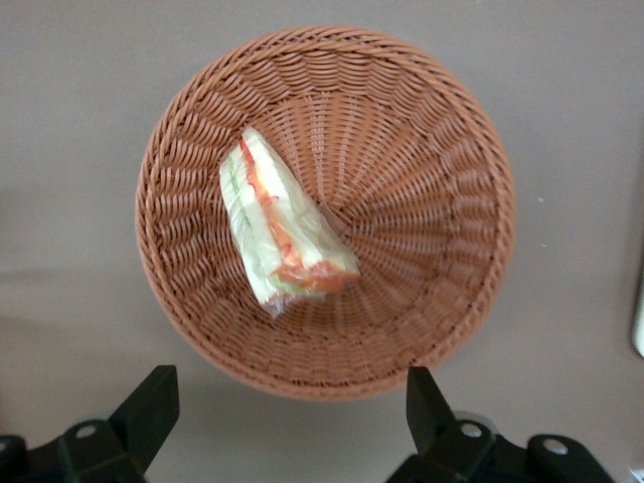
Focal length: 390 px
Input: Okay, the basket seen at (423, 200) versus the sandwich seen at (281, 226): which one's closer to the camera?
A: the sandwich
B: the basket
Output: A
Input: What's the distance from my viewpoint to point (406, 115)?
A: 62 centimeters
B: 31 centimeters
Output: B
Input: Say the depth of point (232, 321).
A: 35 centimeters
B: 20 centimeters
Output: A
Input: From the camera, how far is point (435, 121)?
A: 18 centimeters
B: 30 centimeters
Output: B
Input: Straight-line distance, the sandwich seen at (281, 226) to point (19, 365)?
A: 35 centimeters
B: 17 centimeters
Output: A
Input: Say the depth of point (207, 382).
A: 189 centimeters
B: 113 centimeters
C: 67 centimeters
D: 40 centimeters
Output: D
